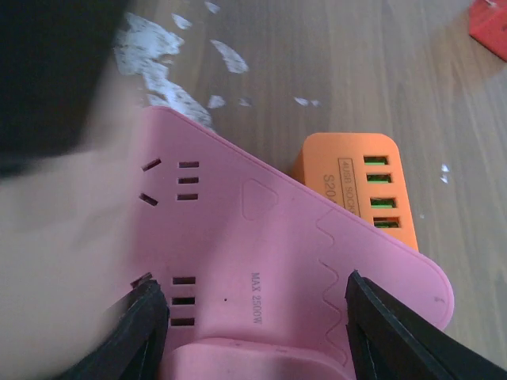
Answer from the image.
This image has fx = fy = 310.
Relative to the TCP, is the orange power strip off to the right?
Yep.
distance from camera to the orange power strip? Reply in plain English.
I'd estimate 14.3 cm.
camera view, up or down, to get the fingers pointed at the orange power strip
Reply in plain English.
Direction: up.
